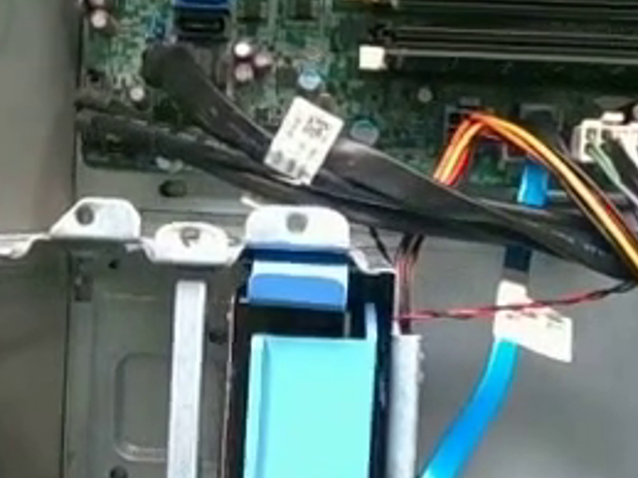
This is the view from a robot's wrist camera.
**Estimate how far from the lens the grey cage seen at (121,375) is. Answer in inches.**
12.6

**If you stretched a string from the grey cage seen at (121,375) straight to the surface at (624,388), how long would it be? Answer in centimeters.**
16.5

